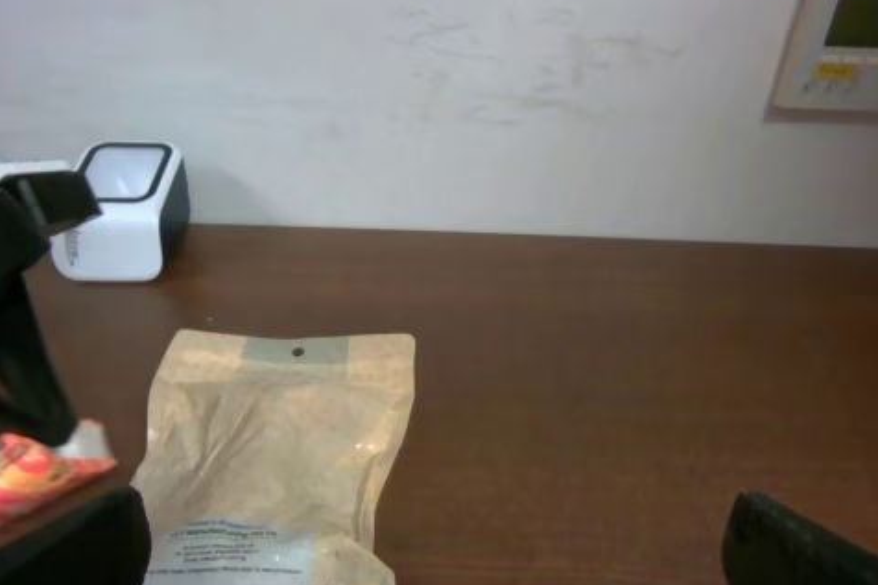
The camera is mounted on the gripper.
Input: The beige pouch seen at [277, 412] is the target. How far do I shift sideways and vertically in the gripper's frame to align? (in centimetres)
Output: The gripper should go 8.7 cm to the left and 12.1 cm down.
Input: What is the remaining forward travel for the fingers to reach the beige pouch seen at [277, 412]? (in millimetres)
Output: Something like 201 mm.
